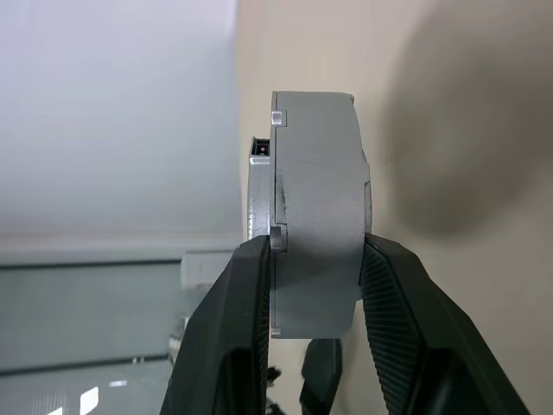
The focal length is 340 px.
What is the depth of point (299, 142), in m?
0.100
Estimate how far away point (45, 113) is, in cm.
84.4
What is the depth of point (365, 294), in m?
0.090
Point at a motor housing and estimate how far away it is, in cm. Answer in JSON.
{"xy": [320, 199], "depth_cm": 9.0}
